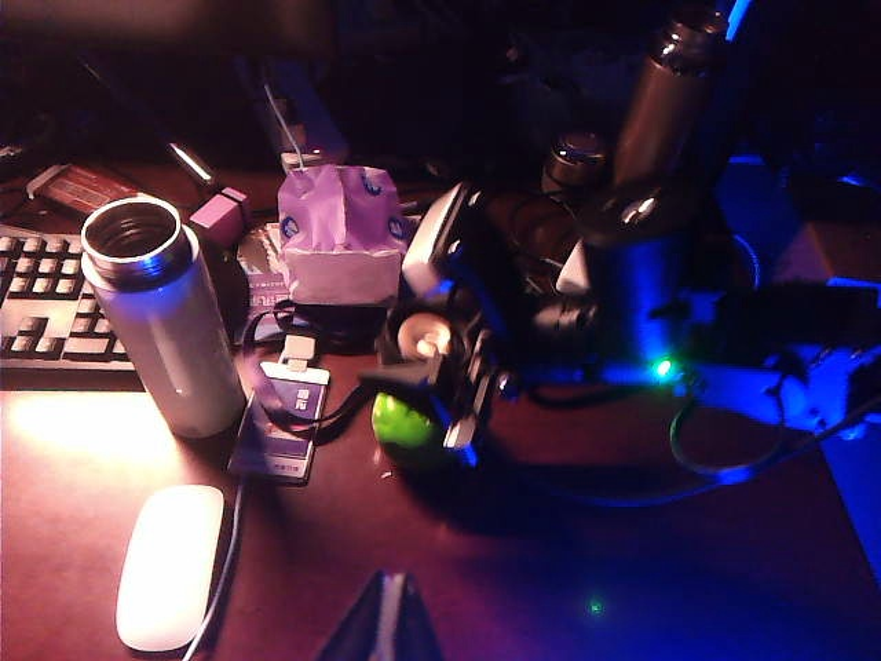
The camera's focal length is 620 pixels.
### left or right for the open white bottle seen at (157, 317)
Left, no doubt.

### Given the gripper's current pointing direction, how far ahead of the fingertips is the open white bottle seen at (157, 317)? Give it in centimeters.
28.0 cm in the pointing direction.

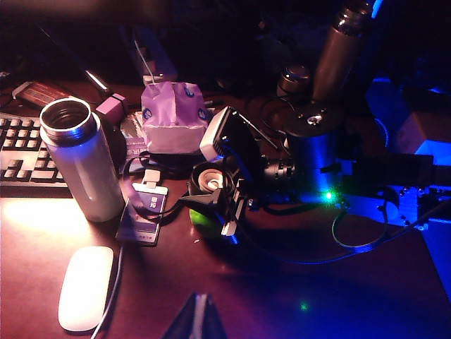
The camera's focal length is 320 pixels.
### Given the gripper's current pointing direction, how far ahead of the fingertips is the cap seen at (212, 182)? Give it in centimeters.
31.0 cm in the pointing direction.

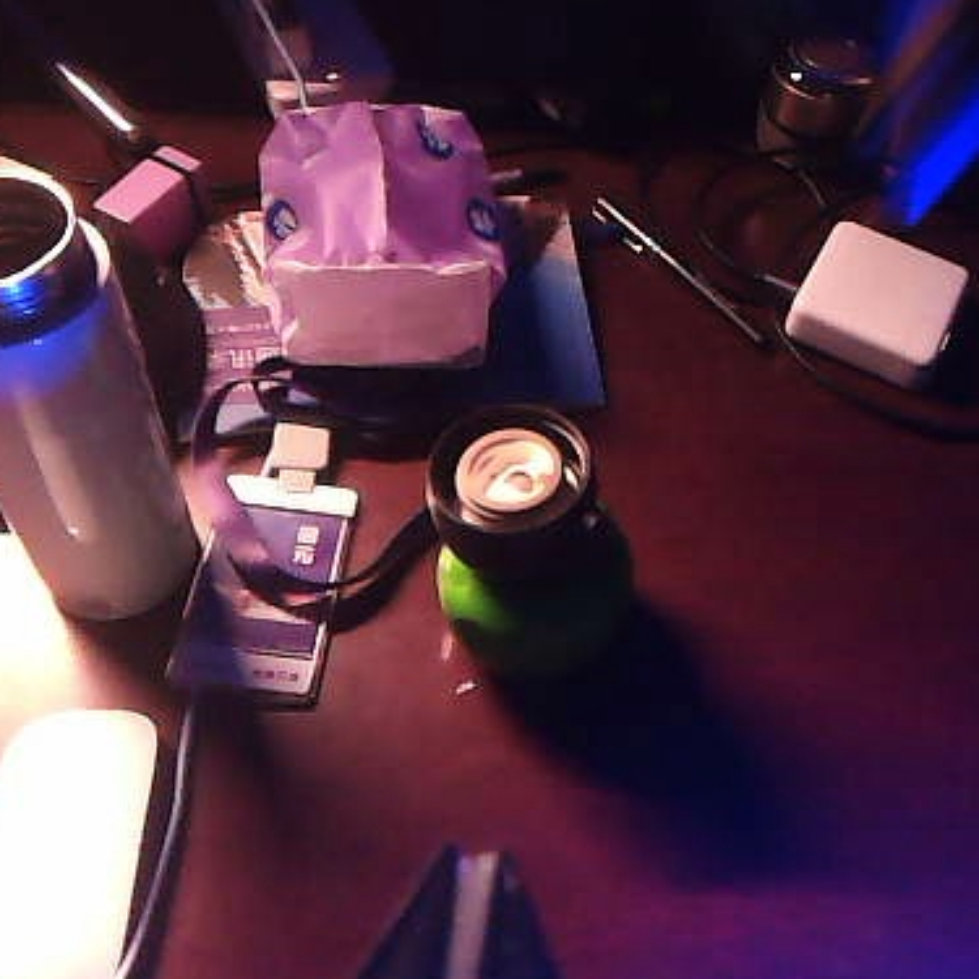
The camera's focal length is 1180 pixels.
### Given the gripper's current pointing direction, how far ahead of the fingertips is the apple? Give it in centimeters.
29.5 cm in the pointing direction.

